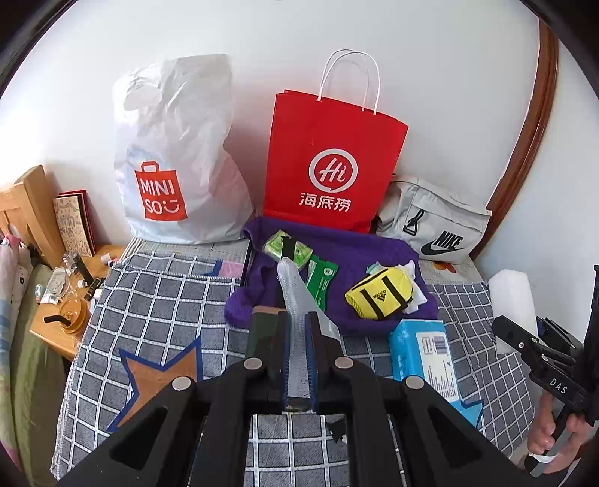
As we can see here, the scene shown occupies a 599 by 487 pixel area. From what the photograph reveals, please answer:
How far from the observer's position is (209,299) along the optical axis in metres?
0.335

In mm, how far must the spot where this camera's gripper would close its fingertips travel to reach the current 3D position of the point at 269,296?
232

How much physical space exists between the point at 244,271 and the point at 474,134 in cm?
66.1

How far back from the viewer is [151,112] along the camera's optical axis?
0.663 ft

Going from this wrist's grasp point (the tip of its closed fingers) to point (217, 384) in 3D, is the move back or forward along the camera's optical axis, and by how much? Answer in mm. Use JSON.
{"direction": "back", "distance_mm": 69}

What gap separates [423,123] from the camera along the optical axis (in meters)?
0.403

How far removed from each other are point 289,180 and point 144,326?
0.339 meters

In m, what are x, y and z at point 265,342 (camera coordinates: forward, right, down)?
(0.092, -0.013, 0.034)

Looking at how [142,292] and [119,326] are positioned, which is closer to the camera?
[119,326]

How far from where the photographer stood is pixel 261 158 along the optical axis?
0.453 meters

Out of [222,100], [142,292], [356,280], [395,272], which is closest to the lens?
[222,100]

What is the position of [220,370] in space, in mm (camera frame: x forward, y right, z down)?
(263, -98, 142)

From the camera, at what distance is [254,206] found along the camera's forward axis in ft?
1.511

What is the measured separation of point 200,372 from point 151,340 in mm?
88

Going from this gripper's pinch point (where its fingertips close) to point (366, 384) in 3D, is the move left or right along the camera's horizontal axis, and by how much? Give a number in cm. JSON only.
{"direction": "right", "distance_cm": 2.2}

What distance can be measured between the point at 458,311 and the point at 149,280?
24.37 inches

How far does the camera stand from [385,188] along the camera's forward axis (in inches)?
15.78

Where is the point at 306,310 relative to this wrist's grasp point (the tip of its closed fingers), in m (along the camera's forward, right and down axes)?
(0.002, 0.006, -0.006)

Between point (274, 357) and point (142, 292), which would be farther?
point (142, 292)

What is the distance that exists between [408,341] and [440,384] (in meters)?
0.084

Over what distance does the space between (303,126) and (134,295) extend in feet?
1.250

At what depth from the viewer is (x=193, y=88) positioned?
0.654 feet

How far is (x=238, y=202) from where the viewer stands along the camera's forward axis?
15.17 inches

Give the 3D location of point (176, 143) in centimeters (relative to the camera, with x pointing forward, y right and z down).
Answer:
(24.3, -15.5, -15.2)

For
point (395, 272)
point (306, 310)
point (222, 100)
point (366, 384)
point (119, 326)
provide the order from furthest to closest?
point (395, 272) > point (119, 326) > point (222, 100) > point (306, 310) > point (366, 384)

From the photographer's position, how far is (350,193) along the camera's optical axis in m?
0.406
